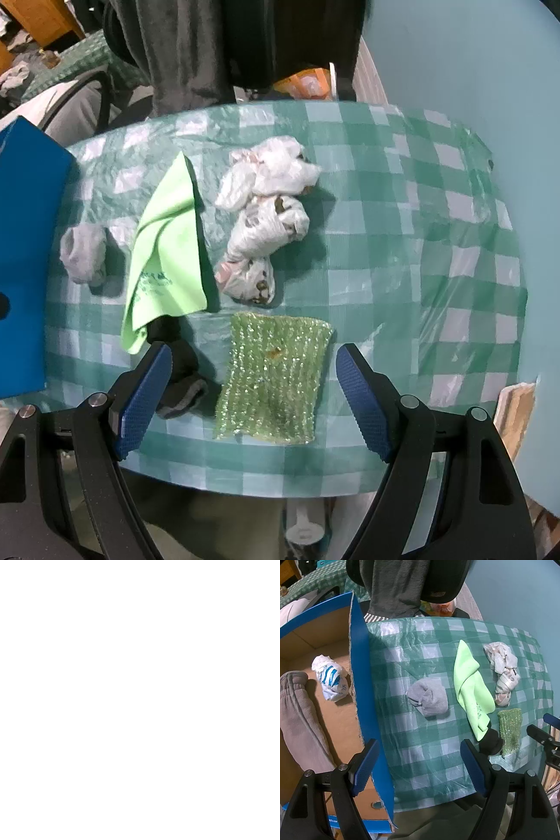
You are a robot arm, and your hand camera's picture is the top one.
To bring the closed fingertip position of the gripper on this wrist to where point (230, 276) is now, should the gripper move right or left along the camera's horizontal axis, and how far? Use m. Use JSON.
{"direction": "left", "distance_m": 0.024}

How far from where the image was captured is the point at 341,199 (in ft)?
0.724

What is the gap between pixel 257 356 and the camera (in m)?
0.195

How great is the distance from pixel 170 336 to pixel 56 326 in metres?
0.168

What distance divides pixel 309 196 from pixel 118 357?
23.0 centimetres

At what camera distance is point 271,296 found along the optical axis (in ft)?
0.662

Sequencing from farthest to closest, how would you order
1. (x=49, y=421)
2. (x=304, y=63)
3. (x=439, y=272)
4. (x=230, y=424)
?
(x=304, y=63)
(x=439, y=272)
(x=230, y=424)
(x=49, y=421)

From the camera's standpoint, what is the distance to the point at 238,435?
197 mm

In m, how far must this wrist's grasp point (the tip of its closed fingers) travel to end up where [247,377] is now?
0.075

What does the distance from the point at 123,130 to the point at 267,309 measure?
27.7cm

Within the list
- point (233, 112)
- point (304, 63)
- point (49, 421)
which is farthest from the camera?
point (304, 63)

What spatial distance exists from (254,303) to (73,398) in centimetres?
23.1

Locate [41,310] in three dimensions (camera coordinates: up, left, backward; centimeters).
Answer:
(-3.6, 27.3, -21.3)

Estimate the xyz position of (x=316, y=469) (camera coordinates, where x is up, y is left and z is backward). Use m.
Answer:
(-0.164, -0.036, -0.186)

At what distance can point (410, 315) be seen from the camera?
201 mm

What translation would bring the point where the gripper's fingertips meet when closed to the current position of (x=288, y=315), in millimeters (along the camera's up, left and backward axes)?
(8, -19, -81)

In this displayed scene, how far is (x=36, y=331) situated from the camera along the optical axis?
7.91 inches

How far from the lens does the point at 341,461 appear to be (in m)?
0.186

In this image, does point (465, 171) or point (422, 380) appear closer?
point (422, 380)

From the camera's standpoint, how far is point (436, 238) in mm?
211

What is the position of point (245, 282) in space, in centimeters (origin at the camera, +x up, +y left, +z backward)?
(-0.2, 2.5, -19.2)

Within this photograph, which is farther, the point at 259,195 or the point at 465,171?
the point at 465,171

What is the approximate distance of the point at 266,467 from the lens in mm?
190

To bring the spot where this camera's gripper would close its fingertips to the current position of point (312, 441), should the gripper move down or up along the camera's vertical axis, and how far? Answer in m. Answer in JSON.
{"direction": "down", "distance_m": 0.098}

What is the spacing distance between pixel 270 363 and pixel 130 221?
0.616 feet

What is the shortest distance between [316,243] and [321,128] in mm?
122

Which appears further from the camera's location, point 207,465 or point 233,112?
point 233,112
